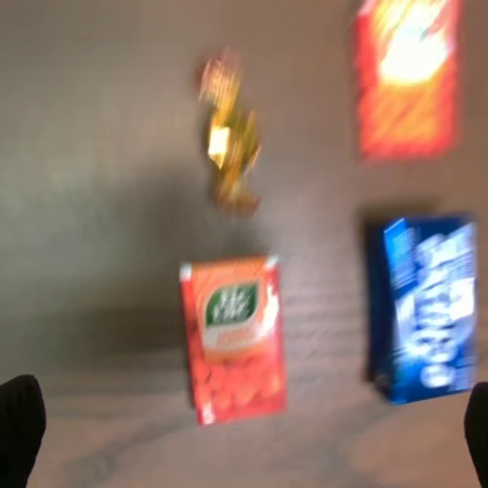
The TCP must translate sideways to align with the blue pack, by 6.9 cm right.
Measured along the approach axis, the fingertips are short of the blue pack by 8.4 cm.
